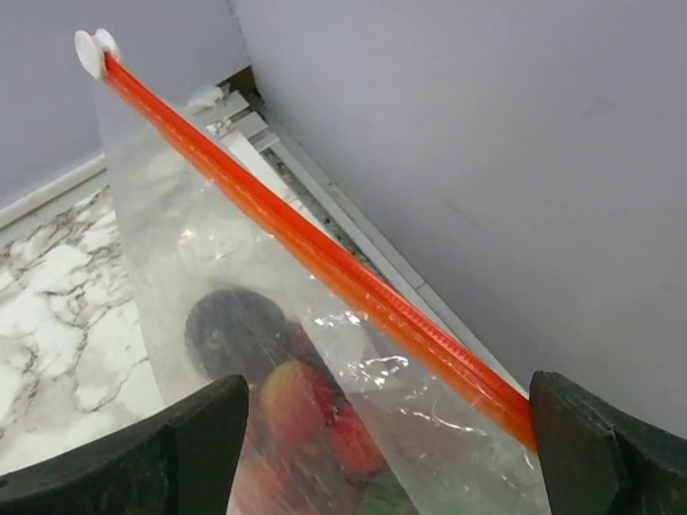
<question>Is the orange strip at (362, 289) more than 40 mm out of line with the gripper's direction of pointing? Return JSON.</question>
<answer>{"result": false}</answer>
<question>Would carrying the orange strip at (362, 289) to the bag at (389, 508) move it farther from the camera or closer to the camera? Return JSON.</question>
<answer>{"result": "farther"}</answer>
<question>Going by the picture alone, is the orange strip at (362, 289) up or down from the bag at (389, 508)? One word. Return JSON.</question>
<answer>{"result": "up"}</answer>
